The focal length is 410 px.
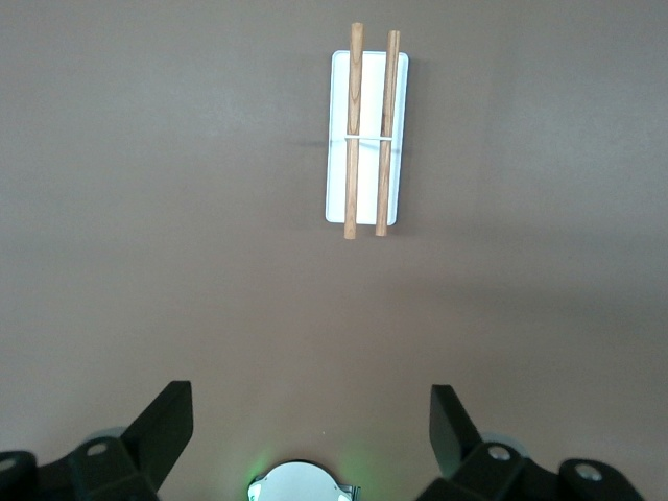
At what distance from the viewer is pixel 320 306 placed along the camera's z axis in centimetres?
64.9

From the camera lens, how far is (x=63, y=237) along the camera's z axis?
648 millimetres

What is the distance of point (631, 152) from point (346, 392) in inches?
22.23

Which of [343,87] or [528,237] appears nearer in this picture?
[343,87]

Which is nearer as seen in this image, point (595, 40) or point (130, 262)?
point (595, 40)

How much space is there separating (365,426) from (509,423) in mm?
242

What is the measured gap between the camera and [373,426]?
692 millimetres

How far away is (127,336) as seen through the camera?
0.681 meters

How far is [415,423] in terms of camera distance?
27.00 inches

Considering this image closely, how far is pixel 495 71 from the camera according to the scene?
55.8 cm

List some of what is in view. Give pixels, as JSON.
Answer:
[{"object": "rack", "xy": [367, 130]}]

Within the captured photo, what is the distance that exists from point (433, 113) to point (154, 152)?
16.46 inches

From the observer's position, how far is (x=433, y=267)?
625 mm

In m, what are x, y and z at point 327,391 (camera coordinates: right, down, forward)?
(-0.017, 0.231, 0.682)

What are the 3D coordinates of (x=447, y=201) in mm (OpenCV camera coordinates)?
(164, -79, 602)

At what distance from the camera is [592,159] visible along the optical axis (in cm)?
57.6

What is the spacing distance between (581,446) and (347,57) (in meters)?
0.729
